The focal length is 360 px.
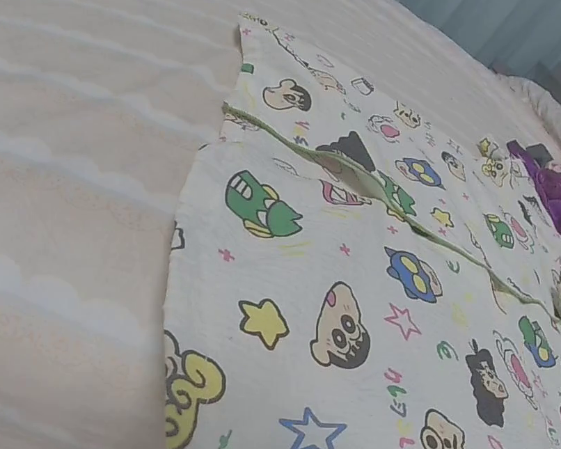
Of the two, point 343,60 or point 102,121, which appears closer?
point 102,121

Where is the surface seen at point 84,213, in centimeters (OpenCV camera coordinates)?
(-9.6, -0.9, 16.6)

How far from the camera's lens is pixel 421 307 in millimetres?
220

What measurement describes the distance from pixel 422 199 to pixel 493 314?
4.16 inches

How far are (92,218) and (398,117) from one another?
368 millimetres

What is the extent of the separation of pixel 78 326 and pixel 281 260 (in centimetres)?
10.1

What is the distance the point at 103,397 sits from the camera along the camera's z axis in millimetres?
129

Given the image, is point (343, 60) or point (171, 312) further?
point (343, 60)

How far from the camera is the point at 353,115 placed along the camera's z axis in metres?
0.358

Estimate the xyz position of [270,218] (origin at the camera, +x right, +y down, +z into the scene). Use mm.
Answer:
(-5, -3, 199)

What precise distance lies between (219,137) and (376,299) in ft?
0.482

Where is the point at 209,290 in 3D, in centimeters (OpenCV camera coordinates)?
(-2.9, 2.8, 15.0)

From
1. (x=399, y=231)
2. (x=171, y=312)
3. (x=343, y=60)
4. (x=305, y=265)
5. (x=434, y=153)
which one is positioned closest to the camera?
(x=171, y=312)

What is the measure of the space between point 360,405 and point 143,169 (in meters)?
0.168

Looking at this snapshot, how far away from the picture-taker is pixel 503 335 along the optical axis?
0.854ft

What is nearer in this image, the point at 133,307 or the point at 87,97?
the point at 133,307

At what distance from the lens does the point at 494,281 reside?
0.304 metres

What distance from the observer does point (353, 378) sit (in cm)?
15.5

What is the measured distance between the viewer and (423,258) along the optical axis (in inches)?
10.18

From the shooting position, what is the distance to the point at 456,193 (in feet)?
1.200

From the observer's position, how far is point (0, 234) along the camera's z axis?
0.137 meters

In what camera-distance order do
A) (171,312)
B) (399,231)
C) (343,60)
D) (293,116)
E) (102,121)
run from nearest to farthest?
1. (171,312)
2. (102,121)
3. (399,231)
4. (293,116)
5. (343,60)

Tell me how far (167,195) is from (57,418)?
0.131m
